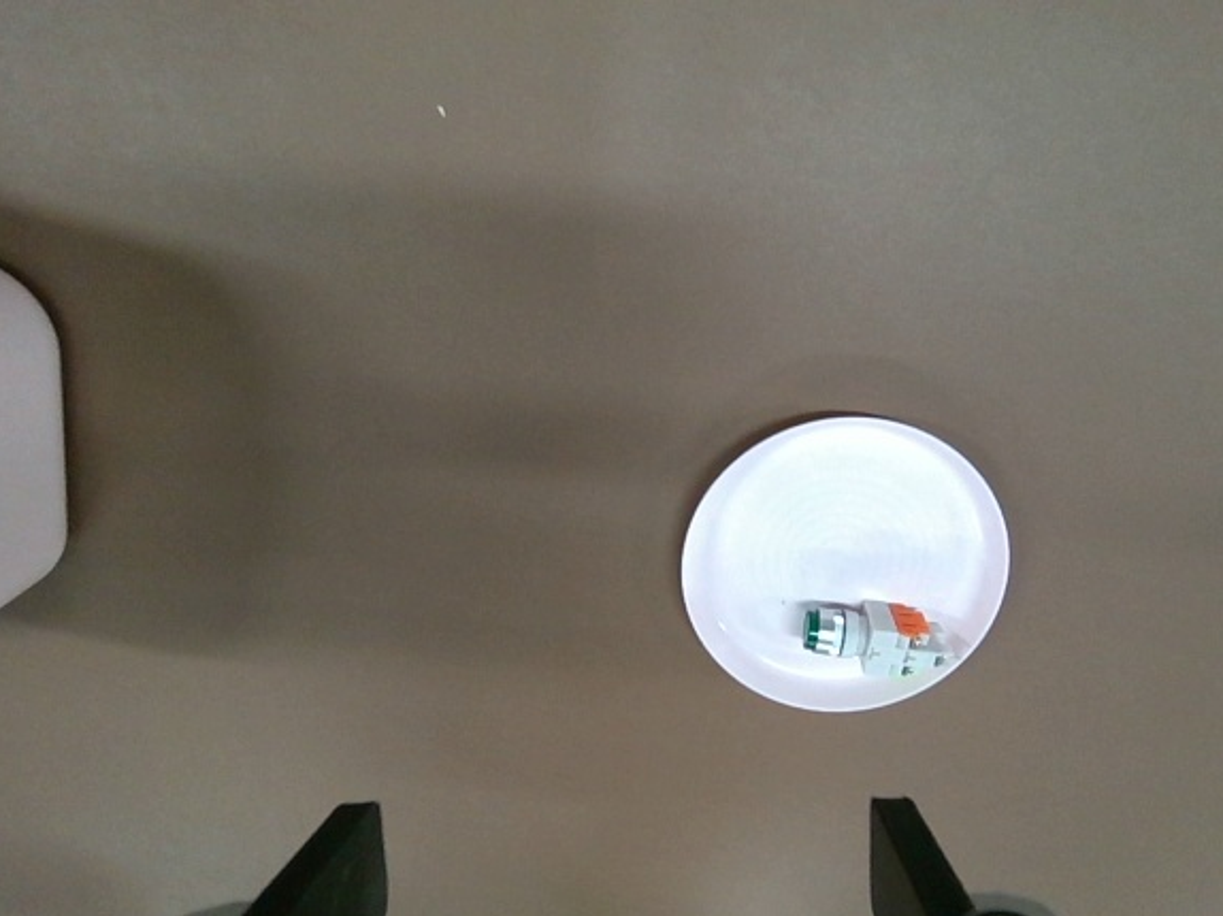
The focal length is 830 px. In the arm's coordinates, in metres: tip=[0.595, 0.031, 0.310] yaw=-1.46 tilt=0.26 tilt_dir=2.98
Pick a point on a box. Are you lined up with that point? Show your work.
Box: pixel (22, 439)
Going straight down, the gripper lands at: (696, 419)
Error right in the picture ≈ -0.347 m
Error up in the picture ≈ 0.003 m
Picture right, in the arm's axes = (cos(yaw), sin(yaw)) = (cos(-1.46), sin(-1.46)) = (0.111, -0.994)
Picture up, in the arm's axes = (-sin(yaw), cos(yaw)) = (0.994, 0.111)
Move = error right · picture right + error up · picture up = -0.347 · (0.111, -0.994) + 0.003 · (0.994, 0.111) = (-0.036, 0.345) m
Goal = tip + move = (0.595, 0.031) + (-0.036, 0.345) = (0.559, 0.376) m
Length of the move = √((-0.036)² + 0.345²) = 0.347 m
Lined up (within 0.02 m)? 0.347 ≥ 0.02, so no
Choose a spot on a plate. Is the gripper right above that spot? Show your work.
Plate: pixel (849, 512)
Going straight down, the gripper lands at: (696, 419)
Error right in the picture ≈ 0.088 m
Error up in the picture ≈ -0.053 m
Picture right, in the arm's axes = (cos(yaw), sin(yaw)) = (cos(-1.46), sin(-1.46)) = (0.111, -0.994)
Picture up, in the arm's axes = (-sin(yaw), cos(yaw)) = (0.994, 0.111)
Move = error right · picture right + error up · picture up = 0.088 · (0.111, -0.994) + (-0.053) · (0.994, 0.111) = (-0.043, -0.093) m
Goal = tip + move = (0.595, 0.031) + (-0.043, -0.093) = (0.552, -0.062) m
Length of the move = √((-0.043)² + (-0.093)²) = 0.102 m
Lined up (within 0.02 m)? 0.102 ≥ 0.02, so no
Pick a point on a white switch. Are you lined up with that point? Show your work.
White switch: pixel (868, 633)
Going straight down, the gripper lands at: (696, 419)
Error right in the picture ≈ 0.099 m
Error up in the picture ≈ -0.116 m
Picture right, in the arm's axes = (cos(yaw), sin(yaw)) = (cos(-1.46), sin(-1.46)) = (0.111, -0.994)
Picture up, in the arm's axes = (-sin(yaw), cos(yaw)) = (0.994, 0.111)
Move = error right · picture right + error up · picture up = 0.099 · (0.111, -0.994) + (-0.116) · (0.994, 0.111) = (-0.104, -0.111) m
Goal = tip + move = (0.595, 0.031) + (-0.104, -0.111) = (0.491, -0.080) m
Length of the move = √((-0.104)² + (-0.111)²) = 0.152 m
Lined up (within 0.02 m)? 0.152 ≥ 0.02, so no
